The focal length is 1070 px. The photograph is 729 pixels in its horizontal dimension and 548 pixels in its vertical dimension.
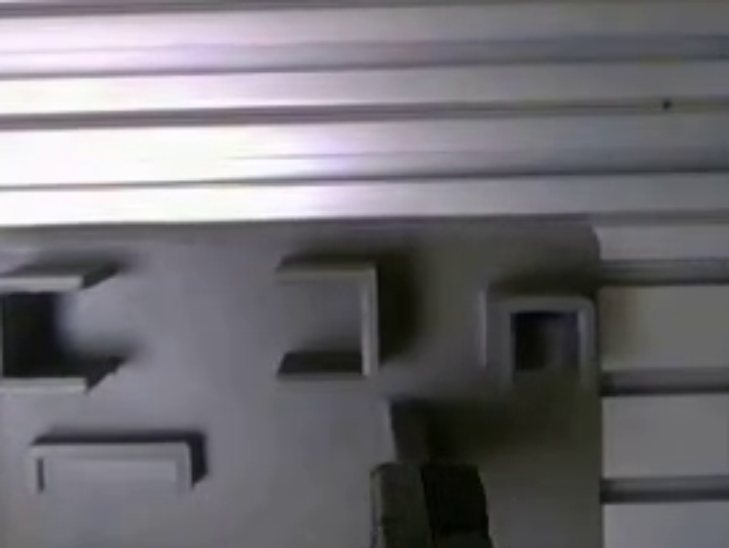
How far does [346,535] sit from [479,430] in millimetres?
60

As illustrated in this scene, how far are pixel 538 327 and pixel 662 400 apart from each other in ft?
0.194

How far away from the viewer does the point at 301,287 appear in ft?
1.227

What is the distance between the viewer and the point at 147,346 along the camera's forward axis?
0.376 m

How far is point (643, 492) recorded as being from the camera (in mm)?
390

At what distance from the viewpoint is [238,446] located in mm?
379

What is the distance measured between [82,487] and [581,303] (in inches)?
7.30

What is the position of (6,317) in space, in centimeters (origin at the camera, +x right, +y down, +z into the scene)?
(-11.7, 1.4, 34.7)

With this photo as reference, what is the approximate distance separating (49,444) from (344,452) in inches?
4.07

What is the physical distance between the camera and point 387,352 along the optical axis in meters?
0.376

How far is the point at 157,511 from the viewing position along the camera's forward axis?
381 mm

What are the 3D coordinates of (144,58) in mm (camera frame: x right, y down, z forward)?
(-78, -76, 371)

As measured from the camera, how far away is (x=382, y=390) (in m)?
0.378

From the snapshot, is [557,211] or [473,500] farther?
[557,211]

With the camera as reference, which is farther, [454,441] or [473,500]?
[454,441]

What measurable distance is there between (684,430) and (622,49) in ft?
0.448

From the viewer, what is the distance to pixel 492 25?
36.9cm

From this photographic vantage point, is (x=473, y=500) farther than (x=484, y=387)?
No

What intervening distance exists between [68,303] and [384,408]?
11.7 cm

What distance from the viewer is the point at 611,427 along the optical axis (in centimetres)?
38.6

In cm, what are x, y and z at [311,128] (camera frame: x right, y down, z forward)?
(-1.9, -5.1, 37.3)
